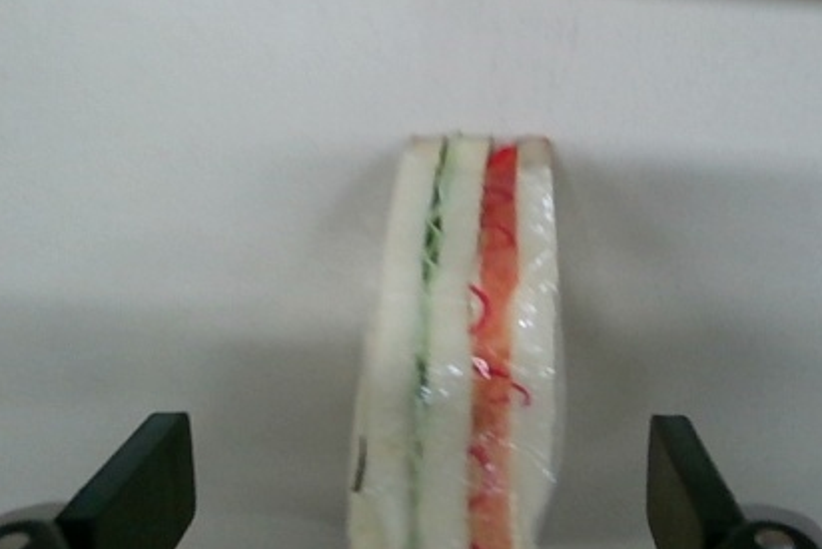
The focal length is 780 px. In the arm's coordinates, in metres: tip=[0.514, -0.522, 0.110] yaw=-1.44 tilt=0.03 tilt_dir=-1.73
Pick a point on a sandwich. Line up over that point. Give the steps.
Sandwich: at (461, 388)
Going straight down, the gripper lands at: (431, 373)
Gap right in the picture ≈ 0.007 m
Gap up in the picture ≈ -0.004 m
Picture right, in the arm's axes = (cos(yaw), sin(yaw)) = (cos(-1.44), sin(-1.44)) = (0.130, -0.991)
Picture up, in the arm's axes = (-sin(yaw), cos(yaw)) = (0.991, 0.130)
Move = gap right × picture right + gap up × picture up = 0.007 × (0.130, -0.991) + (-0.004) × (0.991, 0.130) = (-0.003, -0.007) m
Target = tip + move = (0.514, -0.522) + (-0.003, -0.007) = (0.511, -0.529) m
Length of the move = √((-0.003)² + (-0.007)²) = 0.008 m
Lined up before the move (within 0.02 m)? 0.008 < 0.02, so yes
